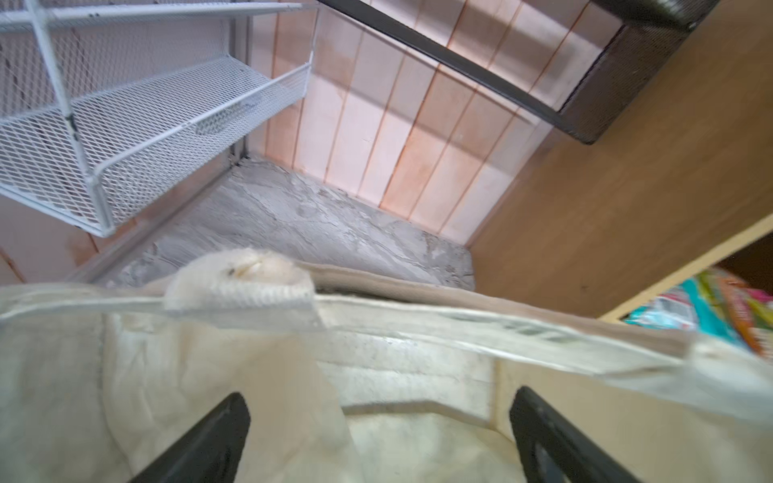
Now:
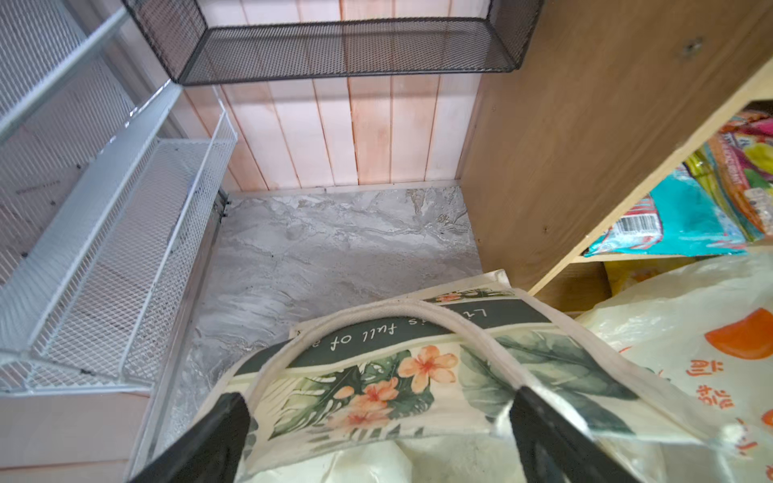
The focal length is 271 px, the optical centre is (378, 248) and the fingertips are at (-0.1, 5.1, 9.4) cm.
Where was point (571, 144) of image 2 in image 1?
[623, 220]
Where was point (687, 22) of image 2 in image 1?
out of view
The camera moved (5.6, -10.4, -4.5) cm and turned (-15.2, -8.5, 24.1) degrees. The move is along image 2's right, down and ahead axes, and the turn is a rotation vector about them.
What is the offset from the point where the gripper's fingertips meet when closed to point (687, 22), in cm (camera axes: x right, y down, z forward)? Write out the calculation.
In image 1: out of view, so can't triangulate
Estimated depth ≈ 14.3 cm
Right of the camera ≈ 16.3 cm
Down from the camera ≈ -11.2 cm
Offset = (right, down, depth) - fingertips = (16.3, -11.2, 14.3) - (-0.1, 5.1, 9.4) = (16.4, -16.3, 4.9) cm
If I closed now, would that point be between the fingertips? no
